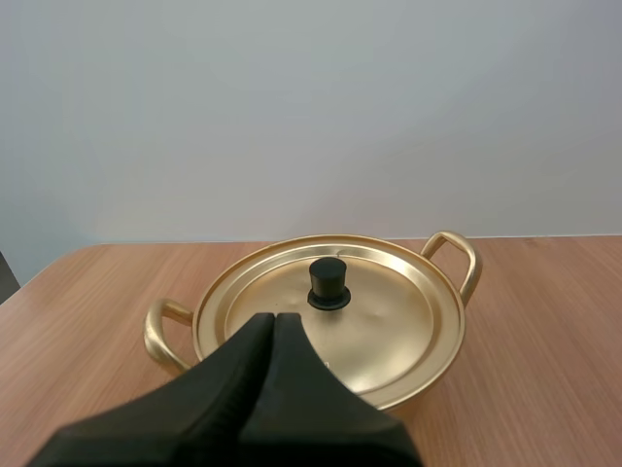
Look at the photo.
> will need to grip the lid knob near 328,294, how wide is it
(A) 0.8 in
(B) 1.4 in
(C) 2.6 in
A
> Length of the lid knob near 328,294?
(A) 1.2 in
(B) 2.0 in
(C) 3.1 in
A
